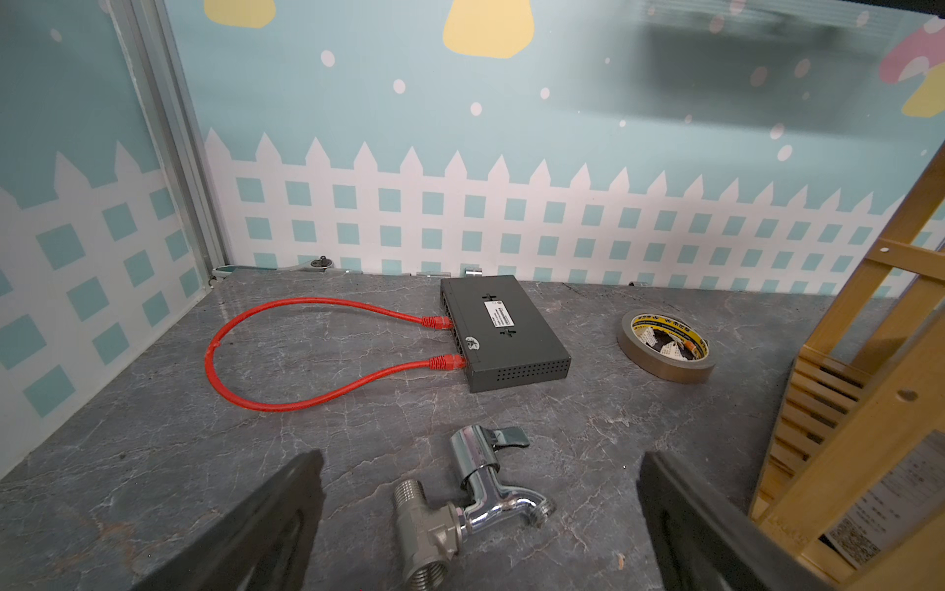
gripper to the tape roll at x=665, y=347: go left or go right?
Answer: right
Under 20 cm from my fingertips to the chrome faucet at x=483, y=487? (Y/N)
Answer: Y
I need to line up with the black switch box at x=504, y=330. How far sideways? (in centimetres) Number only. Use signs: + is right.
Answer: +2.9
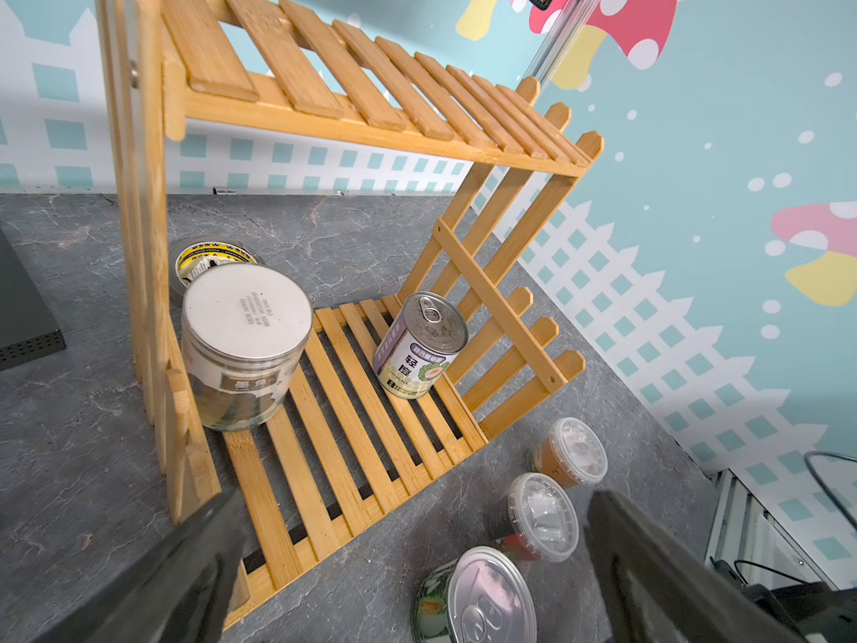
gripper to the white-lidded can: go left or go right?
Answer: left
Under 20 cm from my fingertips to the pull-tab tin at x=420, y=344? (Y/N)
Answer: N
